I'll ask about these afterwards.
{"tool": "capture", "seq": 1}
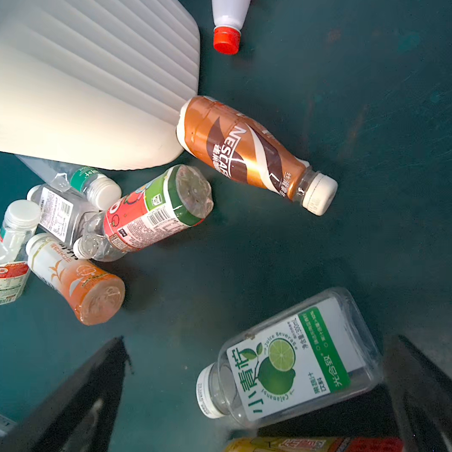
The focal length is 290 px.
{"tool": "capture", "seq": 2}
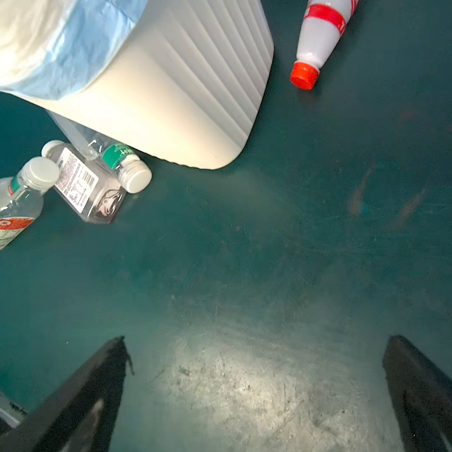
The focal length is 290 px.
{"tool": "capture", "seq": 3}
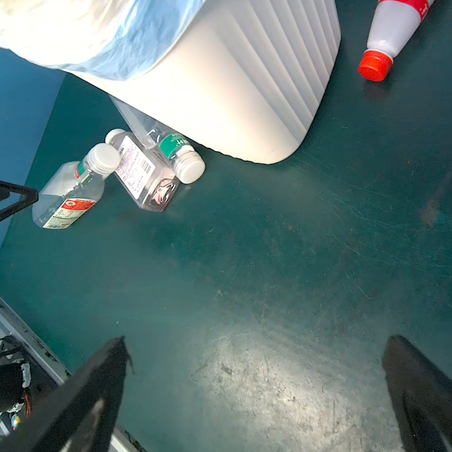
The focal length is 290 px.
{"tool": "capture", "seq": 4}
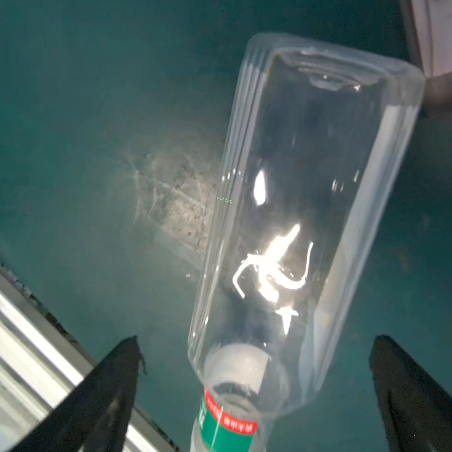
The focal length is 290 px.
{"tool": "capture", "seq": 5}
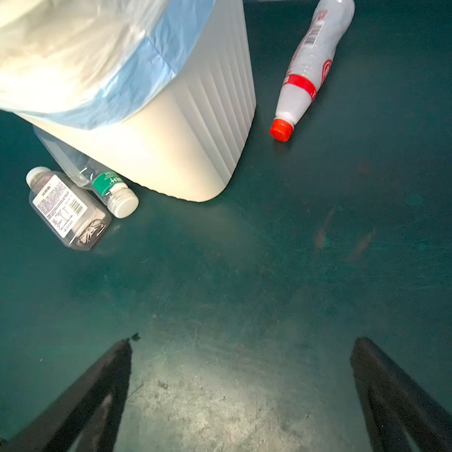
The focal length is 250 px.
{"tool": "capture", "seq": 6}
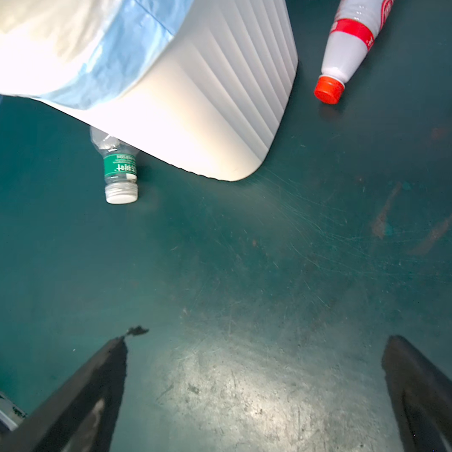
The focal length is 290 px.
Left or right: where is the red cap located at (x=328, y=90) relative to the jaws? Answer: right
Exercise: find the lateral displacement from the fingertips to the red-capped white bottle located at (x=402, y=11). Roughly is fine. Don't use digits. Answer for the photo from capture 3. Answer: right: one hundred fifty-one millimetres
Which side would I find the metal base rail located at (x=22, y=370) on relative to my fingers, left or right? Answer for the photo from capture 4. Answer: left
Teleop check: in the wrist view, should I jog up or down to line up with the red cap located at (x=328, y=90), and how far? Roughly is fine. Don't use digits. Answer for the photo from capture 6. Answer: up: thirty-seven millimetres
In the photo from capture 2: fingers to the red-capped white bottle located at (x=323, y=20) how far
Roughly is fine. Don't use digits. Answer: three hundred twenty-one millimetres
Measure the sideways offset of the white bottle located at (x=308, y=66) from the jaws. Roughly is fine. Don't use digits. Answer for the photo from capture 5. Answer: right: one hundred millimetres
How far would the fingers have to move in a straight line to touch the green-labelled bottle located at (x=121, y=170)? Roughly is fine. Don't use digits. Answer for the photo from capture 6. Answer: three hundred forty-nine millimetres
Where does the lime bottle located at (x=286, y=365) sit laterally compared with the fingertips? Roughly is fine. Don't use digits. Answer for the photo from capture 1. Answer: right: thirty millimetres
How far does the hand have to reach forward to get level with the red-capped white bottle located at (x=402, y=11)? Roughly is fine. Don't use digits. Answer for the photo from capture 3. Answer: two hundred fifty-nine millimetres
